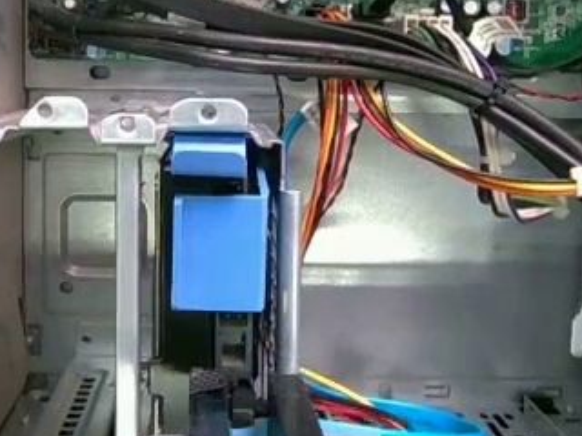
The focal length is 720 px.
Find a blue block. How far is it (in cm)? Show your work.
Pixel: (217, 231)
Edge pixels: (220, 197), (220, 311)
Size in pixels = 311 - 197 = 114 px
Physical size ≈ 2.6 cm
Depth = focal length * physical size / size in pixels = 720 * 2.6 / 114 = 16.4 cm
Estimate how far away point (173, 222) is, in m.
0.160
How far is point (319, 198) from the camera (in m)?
0.248
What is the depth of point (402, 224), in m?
0.316
